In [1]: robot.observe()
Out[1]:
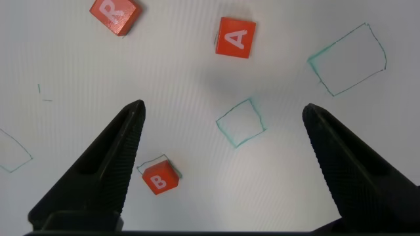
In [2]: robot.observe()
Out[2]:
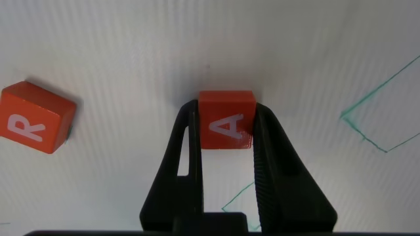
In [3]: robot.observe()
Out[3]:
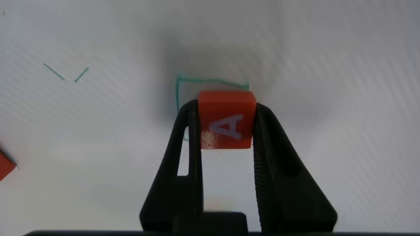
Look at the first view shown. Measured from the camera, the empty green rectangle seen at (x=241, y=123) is twenty-two centimetres away.
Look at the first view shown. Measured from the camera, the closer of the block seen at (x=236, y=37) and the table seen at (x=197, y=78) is the block.
